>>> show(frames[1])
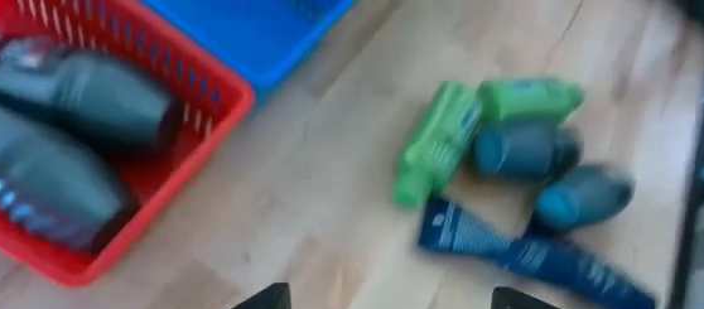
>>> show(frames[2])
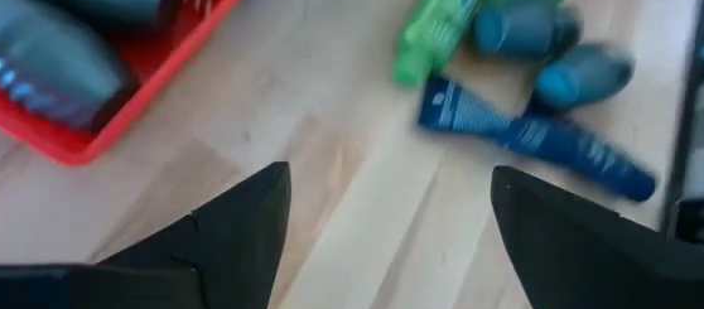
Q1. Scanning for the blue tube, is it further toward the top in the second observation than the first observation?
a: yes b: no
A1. a: yes

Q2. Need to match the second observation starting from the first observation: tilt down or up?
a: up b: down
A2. b: down

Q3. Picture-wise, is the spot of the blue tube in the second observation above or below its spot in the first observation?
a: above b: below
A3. a: above

